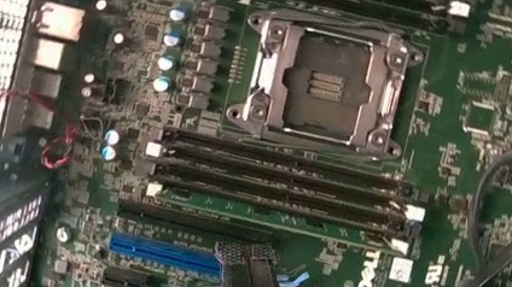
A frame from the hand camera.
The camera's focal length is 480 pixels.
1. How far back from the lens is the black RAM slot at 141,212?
roughly 270 mm
